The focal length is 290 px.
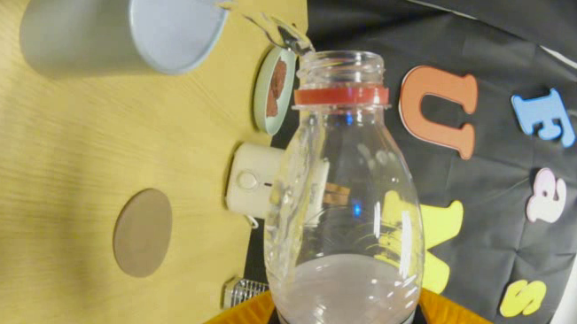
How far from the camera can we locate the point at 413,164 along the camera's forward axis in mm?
808

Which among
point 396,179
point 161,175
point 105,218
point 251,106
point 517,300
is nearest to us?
point 396,179

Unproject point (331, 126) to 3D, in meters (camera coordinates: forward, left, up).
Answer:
(0.094, -0.014, 0.014)

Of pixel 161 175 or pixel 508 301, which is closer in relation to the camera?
pixel 161 175

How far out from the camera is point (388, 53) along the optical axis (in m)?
0.859

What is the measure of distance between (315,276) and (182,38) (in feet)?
0.367

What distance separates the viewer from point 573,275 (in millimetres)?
774

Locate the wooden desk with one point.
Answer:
(27,179)

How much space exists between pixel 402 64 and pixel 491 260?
84.7cm

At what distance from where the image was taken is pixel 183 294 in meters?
0.412

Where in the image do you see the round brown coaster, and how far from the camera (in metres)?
(143,232), 0.307 metres

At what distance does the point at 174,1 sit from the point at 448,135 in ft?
3.026

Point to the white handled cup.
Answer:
[125,11]

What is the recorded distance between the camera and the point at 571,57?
805 mm

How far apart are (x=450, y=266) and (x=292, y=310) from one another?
911 millimetres

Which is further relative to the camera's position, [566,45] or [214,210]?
[566,45]

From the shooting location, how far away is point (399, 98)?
2.748ft

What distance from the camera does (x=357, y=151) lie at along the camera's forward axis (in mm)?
91

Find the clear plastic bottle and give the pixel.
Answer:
(342, 232)

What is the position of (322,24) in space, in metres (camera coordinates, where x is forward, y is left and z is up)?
(0.882, -0.092, 0.538)

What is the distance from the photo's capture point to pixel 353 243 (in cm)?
8.6
